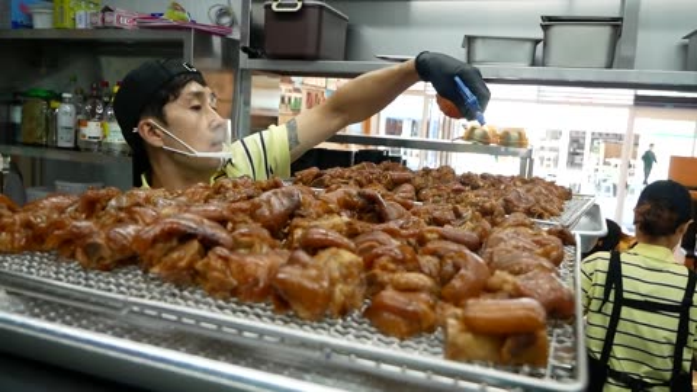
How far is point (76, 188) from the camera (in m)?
3.785
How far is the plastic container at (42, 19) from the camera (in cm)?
382.6
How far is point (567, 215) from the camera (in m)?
2.154
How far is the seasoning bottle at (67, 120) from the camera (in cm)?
376.4
